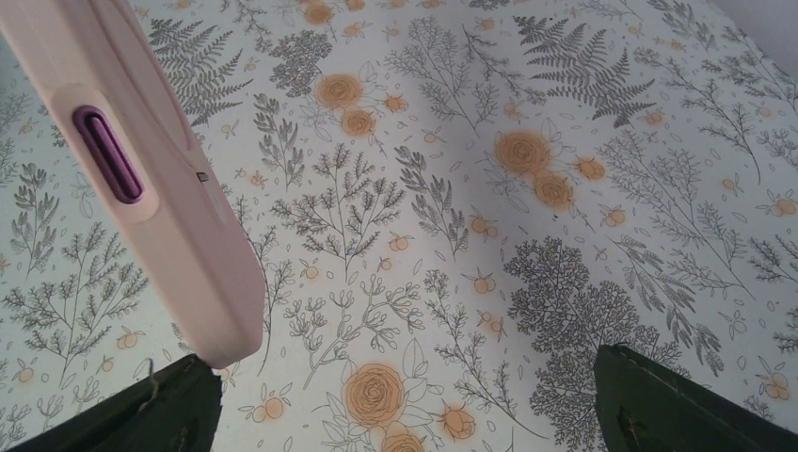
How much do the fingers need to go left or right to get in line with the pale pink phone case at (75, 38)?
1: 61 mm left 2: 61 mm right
1: 61 mm left
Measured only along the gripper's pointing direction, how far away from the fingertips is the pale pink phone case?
7 mm.
